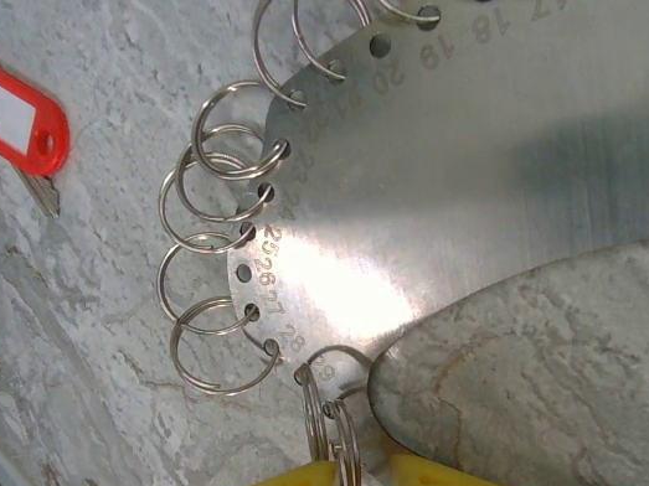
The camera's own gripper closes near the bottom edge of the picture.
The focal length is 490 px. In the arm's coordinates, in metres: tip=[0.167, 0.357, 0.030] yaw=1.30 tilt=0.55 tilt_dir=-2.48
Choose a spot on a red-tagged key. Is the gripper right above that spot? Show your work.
Red-tagged key: pixel (9, 112)
Going straight down, the gripper lands at: (392, 454)
Error right in the picture: about -0.112 m
Error up in the picture: about 0.085 m
Picture right, in the arm's axes = (cos(yaw), sin(yaw)) = (cos(1.30), sin(1.30)) = (0.267, 0.964)
Picture up, in the arm's axes = (-sin(yaw), cos(yaw)) = (-0.964, 0.267)
Move = error right * picture right + error up * picture up = -0.112 * (0.267, 0.964) + 0.085 * (-0.964, 0.267) = (-0.112, -0.085) m
New position = tip + move = (0.167, 0.357) + (-0.112, -0.085) = (0.055, 0.272) m
Length of the move = sqrt((-0.112)^2 + (-0.085)^2) = 0.141 m
Lined up (within 0.02 m)? 0.141 >= 0.02, so no
